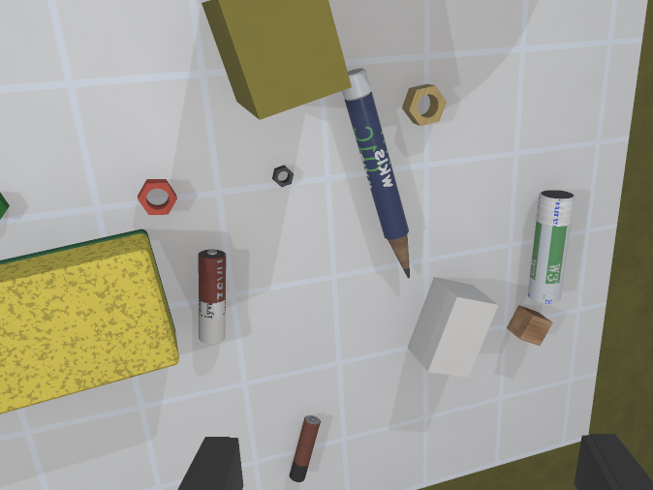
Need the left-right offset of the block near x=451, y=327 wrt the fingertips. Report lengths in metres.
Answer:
Maybe 0.05 m to the right.
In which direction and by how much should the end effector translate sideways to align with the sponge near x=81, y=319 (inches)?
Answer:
Probably 5 in to the left.
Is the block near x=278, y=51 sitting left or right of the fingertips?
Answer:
The answer is left.
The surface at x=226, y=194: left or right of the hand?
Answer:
Pretty sure it's left.
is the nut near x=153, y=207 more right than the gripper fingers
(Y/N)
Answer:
N
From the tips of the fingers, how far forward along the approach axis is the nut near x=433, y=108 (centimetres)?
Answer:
Roughly 23 cm ahead of the tips.
